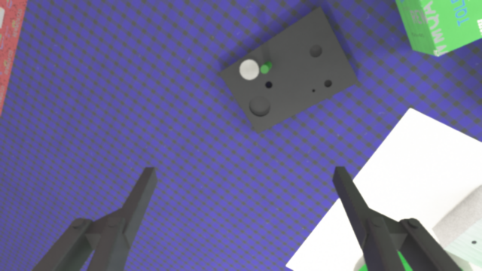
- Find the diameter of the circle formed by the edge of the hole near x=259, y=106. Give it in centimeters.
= 3.5
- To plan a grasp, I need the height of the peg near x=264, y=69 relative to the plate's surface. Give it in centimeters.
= 3.8
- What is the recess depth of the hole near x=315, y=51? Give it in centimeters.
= 0.6
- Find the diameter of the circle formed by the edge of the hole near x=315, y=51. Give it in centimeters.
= 1.7
